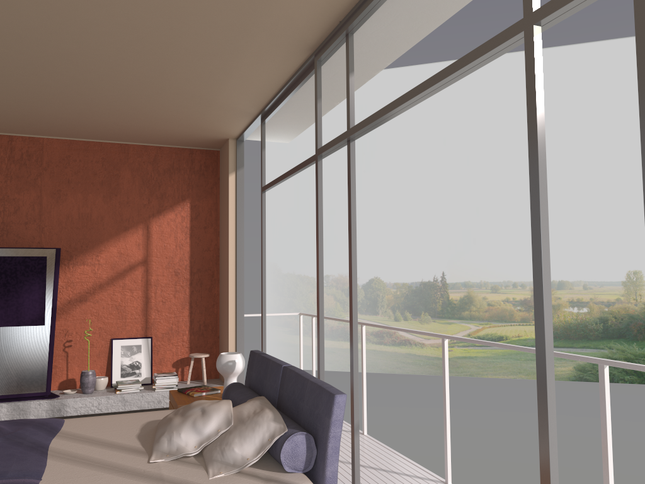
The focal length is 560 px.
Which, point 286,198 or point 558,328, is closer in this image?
point 558,328

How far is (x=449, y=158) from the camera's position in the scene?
2256 cm

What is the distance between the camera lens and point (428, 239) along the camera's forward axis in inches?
890

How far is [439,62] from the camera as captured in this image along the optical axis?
2292cm

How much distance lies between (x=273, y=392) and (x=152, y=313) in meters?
3.68

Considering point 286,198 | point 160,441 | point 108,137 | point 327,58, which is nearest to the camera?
point 160,441

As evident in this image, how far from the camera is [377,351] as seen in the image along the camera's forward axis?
905 inches

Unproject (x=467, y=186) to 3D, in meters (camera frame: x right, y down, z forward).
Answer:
(5.78, -2.22, 22.25)

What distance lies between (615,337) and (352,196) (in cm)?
2001

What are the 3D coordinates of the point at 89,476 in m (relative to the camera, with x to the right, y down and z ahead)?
(-1.09, 1.09, 2.61)

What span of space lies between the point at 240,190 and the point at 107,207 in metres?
1.59

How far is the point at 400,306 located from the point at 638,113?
11.4 meters

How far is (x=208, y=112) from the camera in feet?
18.3

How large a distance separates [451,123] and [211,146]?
56.9ft

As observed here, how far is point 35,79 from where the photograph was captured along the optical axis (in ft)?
15.2

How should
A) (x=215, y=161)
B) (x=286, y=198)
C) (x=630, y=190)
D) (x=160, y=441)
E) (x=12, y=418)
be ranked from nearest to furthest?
(x=160, y=441) → (x=12, y=418) → (x=215, y=161) → (x=630, y=190) → (x=286, y=198)

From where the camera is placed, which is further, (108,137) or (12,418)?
(108,137)

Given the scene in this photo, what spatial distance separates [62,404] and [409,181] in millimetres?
18807

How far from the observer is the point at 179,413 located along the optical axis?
3.25m

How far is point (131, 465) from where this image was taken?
2.76 metres

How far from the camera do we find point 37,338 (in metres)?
5.85

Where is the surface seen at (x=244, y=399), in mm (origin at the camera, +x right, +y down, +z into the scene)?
(-484, 982, 3477)

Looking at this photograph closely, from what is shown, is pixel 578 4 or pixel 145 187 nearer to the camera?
pixel 578 4
